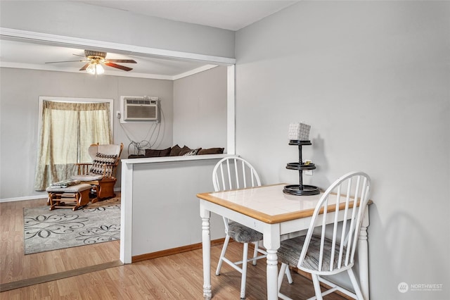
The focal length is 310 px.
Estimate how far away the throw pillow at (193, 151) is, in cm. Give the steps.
Edge pixels: (182, 155), (201, 148)
True span: about 31.1 cm
Apparent span = sqrt((201 - 182)^2 + (155 - 148)^2) = 20 px
Distance from the camera = focal length * true span / apparent span = 310 * 31.1 / 20 = 482.1 cm
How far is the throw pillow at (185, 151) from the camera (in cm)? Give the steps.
Edge pixels: (178, 155), (189, 148)
True span: about 25.1 cm
Apparent span = sqrt((189 - 178)^2 + (155 - 148)^2) = 13 px
Distance from the camera = focal length * true span / apparent span = 310 * 25.1 / 13 = 598.5 cm
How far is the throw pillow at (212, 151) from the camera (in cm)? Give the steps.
Edge pixels: (197, 151), (224, 150)
True span: about 34.9 cm
Apparent span = sqrt((224 - 197)^2 + (151 - 150)^2) = 27 px
Distance from the camera = focal length * true span / apparent span = 310 * 34.9 / 27 = 400.7 cm
